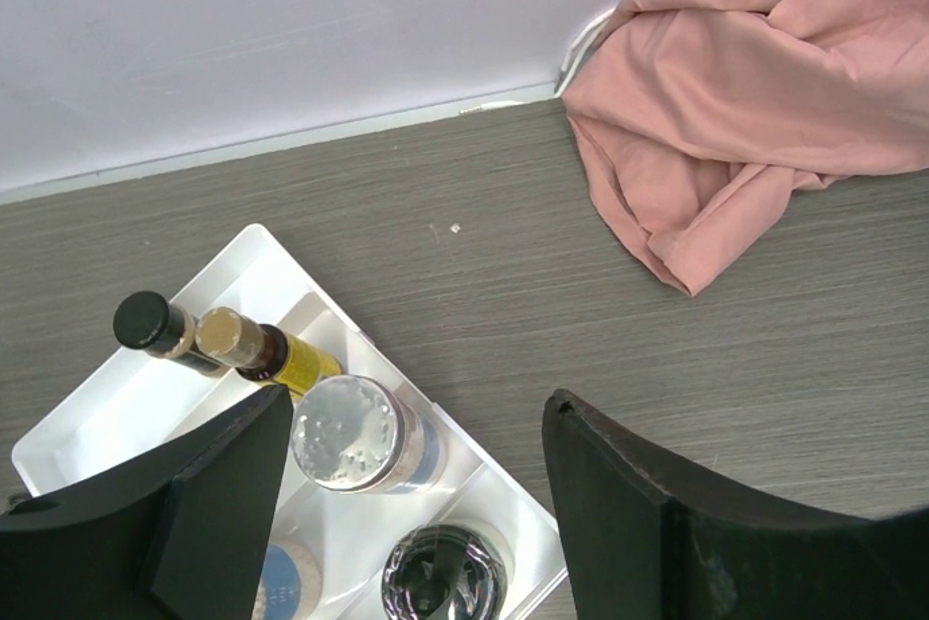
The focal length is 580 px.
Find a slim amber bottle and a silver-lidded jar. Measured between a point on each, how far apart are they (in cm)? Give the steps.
Slim amber bottle: at (265, 353), depth ≈ 34.5 cm
Silver-lidded jar: at (448, 570), depth ≈ 29.1 cm
Difference in the image plane ≈ 15.1 cm
Depth difference = 34.5 − 29.1 = 5.4 cm
Straight-line distance = √(difference in the image plane² + depth difference²) = √(15.1² + 5.4²) = 16.0 cm
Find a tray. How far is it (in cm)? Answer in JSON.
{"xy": [143, 400], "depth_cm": 48.4}
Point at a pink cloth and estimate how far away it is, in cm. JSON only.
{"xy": [745, 100], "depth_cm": 37.3}
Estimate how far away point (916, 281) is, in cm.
39.3
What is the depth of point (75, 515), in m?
0.068
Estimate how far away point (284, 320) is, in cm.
45.7
